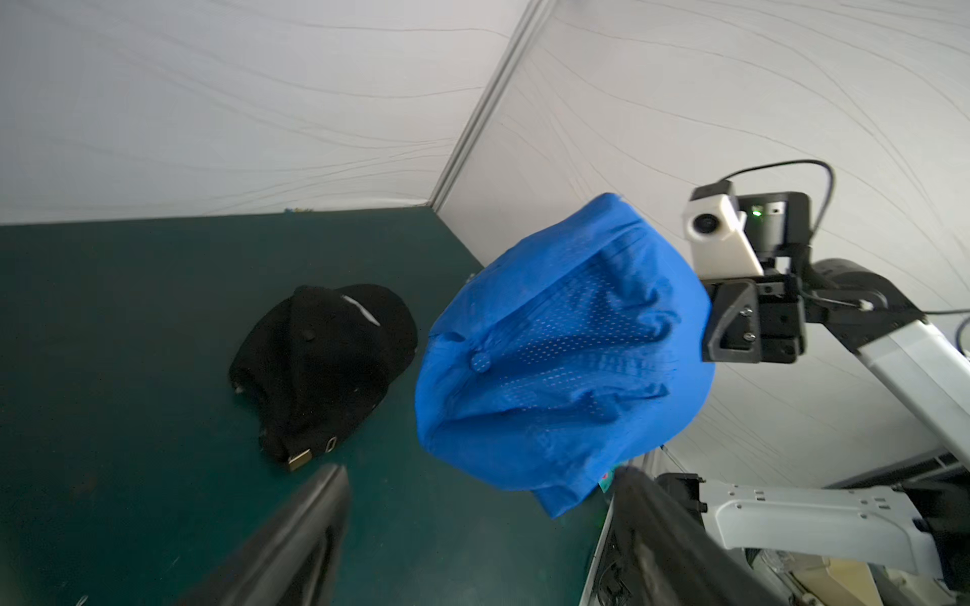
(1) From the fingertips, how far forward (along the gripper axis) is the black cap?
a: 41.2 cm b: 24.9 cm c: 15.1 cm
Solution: b
